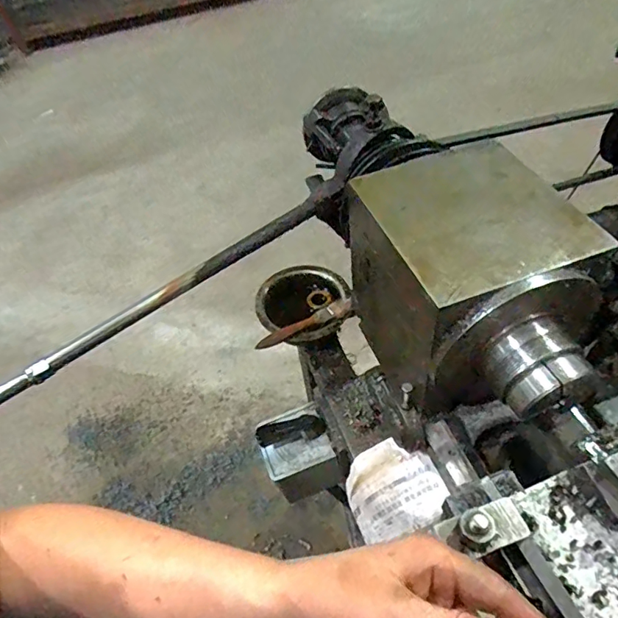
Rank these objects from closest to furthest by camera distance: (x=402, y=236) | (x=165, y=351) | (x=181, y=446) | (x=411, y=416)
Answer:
(x=402, y=236) → (x=411, y=416) → (x=181, y=446) → (x=165, y=351)

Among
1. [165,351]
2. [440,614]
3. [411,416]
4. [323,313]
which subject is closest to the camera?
[440,614]

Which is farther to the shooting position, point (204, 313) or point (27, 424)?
point (204, 313)

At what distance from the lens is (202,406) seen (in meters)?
1.508

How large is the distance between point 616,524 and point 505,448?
25.6 cm

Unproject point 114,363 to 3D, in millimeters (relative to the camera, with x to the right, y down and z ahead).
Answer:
(-673, 190, 1665)

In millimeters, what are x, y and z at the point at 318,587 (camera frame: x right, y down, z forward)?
(5, 132, 229)

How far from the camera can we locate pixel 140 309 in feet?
1.650

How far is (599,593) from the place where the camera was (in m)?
0.307

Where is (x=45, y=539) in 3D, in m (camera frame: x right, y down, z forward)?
(-0.158, 0.138, 0.288)

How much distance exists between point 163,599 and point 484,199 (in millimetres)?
369

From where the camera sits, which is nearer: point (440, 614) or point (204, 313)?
point (440, 614)

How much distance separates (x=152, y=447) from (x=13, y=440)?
0.436 m

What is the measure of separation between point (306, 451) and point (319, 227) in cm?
119.4

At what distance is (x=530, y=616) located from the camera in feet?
0.747

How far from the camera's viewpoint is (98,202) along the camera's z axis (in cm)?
240.3

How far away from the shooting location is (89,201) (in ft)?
7.834

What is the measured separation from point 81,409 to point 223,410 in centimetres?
46.8

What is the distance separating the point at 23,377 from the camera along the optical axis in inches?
18.64

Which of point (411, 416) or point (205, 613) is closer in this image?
point (205, 613)

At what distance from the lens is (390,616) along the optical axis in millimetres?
212

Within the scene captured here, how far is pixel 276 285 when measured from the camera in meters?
0.719

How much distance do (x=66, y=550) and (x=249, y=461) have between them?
44.60 inches
